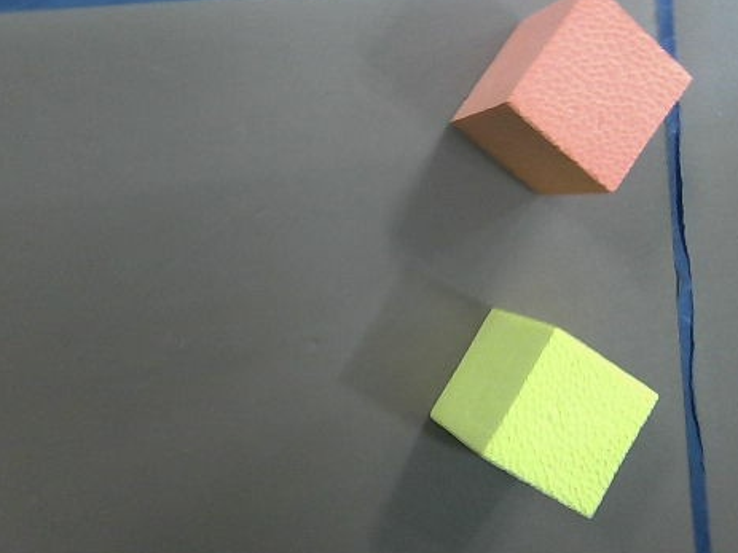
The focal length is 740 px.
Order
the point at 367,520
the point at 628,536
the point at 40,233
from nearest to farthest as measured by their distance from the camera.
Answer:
the point at 40,233, the point at 367,520, the point at 628,536

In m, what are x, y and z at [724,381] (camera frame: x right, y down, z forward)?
(0.170, 0.050, 0.357)

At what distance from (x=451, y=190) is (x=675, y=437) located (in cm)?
16.0

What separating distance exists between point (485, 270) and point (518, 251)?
1.8 cm

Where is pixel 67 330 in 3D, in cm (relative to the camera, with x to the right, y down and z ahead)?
(-12.3, 2.2, 30.1)

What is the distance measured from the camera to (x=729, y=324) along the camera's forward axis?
1.170 ft

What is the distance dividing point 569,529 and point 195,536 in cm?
17.0

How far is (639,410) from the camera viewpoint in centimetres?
28.6

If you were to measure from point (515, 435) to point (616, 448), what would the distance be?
4.1cm

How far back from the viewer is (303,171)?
316mm

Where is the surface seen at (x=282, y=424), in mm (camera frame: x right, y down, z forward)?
(-37, 64, 318)

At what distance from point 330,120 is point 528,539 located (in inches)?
8.24

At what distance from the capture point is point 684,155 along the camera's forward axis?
35.0 centimetres

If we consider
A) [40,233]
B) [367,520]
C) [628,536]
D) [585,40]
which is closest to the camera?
[585,40]

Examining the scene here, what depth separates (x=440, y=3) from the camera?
0.325m

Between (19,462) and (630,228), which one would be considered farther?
(630,228)

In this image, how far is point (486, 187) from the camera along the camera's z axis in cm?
33.1

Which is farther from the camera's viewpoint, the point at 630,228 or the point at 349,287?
the point at 630,228

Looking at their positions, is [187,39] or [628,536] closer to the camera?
[187,39]

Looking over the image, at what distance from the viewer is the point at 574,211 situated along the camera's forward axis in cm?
34.0

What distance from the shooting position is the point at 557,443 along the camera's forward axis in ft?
0.919

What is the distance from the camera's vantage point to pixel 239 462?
316mm

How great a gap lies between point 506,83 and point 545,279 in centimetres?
9.6
